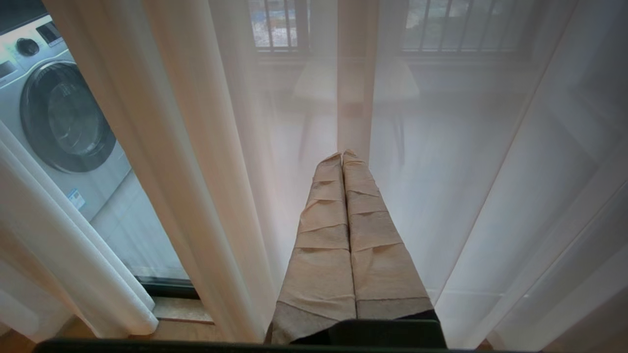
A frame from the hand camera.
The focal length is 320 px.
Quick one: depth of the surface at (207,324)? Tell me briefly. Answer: 101.5 cm.
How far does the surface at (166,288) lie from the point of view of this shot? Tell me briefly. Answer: Maybe 106.9 cm.
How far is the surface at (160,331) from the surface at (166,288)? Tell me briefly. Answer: Straight line: 13.1 cm.
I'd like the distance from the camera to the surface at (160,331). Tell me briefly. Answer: 100.9 cm or so.
